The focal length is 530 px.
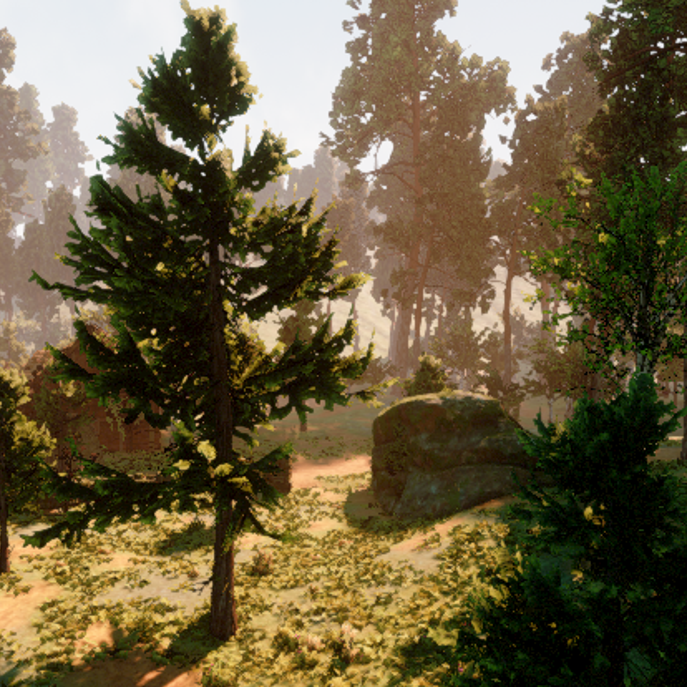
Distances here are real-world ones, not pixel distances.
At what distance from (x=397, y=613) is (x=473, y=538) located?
4.13 m

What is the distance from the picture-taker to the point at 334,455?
110 ft

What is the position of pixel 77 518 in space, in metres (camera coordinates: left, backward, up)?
(5.56, -10.50, -3.66)

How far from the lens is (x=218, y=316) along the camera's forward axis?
12.2 metres

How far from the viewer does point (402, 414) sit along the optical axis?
2242 centimetres

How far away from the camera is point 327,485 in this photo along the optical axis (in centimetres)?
2819

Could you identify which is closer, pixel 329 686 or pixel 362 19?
pixel 329 686

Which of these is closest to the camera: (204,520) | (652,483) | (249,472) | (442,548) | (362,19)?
(652,483)

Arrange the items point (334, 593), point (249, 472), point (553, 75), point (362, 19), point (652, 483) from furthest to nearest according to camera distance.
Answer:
point (553, 75)
point (362, 19)
point (334, 593)
point (249, 472)
point (652, 483)

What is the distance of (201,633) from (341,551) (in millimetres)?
6397

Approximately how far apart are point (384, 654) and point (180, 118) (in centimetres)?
1265

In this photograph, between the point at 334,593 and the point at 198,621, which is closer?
the point at 198,621

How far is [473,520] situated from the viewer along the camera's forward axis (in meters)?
17.6

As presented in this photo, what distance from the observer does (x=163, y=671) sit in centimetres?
1130

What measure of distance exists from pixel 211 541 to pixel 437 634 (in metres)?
15.3

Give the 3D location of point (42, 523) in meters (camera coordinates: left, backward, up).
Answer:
(11.54, -19.19, -6.91)

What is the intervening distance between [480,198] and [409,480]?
4236cm

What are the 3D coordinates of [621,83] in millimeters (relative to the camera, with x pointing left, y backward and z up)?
(-16255, -33585, 15155)

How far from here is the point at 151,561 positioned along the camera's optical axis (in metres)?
16.6

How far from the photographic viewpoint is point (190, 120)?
11.8 metres

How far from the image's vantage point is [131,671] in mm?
11216

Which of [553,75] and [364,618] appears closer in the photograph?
[364,618]

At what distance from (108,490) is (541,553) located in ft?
36.9
